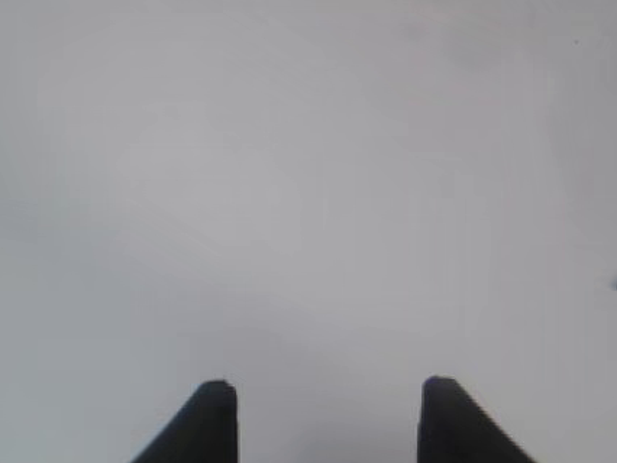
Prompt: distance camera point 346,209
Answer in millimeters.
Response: ~383 mm

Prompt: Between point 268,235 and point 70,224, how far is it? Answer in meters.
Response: ~0.103 m

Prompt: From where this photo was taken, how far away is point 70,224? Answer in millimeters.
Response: ~374 mm

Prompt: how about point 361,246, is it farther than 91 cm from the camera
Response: no

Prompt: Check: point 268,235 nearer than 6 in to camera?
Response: no

